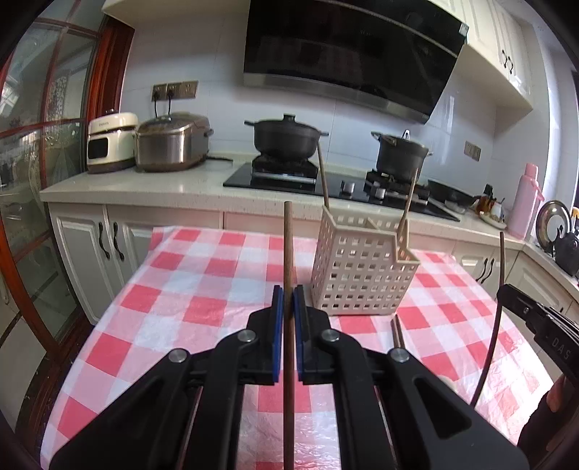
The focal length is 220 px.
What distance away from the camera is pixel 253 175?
67.9 centimetres

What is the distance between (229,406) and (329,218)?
0.26 m

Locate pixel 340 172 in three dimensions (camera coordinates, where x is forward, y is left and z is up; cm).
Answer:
(103.3, -25.3, 31.5)

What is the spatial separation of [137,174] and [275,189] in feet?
1.70

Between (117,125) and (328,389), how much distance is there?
1009 mm

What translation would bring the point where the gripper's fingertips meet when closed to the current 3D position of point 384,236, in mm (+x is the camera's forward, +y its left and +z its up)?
(131, -120, 36)

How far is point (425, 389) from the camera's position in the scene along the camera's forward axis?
47mm

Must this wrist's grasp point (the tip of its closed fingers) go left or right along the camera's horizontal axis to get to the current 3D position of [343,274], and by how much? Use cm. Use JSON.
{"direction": "right", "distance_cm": 7.3}

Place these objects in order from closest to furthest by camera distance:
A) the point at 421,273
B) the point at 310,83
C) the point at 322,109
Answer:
the point at 421,273 < the point at 310,83 < the point at 322,109

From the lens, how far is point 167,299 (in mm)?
301

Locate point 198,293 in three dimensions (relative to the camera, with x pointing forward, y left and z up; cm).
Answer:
(33.0, 14.3, -8.8)

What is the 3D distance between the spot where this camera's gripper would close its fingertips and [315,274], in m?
0.22

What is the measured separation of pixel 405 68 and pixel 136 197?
1109mm

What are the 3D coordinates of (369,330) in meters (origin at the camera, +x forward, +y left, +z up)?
(0.299, -0.121, -0.140)

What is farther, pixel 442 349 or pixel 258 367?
pixel 442 349

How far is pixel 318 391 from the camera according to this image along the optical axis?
20.7 cm

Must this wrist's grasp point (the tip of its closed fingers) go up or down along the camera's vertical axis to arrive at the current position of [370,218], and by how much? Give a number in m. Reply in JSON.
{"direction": "up", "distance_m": 0.065}

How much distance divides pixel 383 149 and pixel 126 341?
0.92 m

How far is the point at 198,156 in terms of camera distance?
2.468 feet

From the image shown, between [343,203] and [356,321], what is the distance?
32.7 cm

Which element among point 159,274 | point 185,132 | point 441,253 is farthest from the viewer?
point 185,132

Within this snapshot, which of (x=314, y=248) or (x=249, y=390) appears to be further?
(x=314, y=248)

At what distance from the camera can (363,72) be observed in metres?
0.71

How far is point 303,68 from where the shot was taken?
0.72 meters

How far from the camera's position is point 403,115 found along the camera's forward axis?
2.858 feet

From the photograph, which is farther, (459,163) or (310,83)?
(459,163)

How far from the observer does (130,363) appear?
186 millimetres
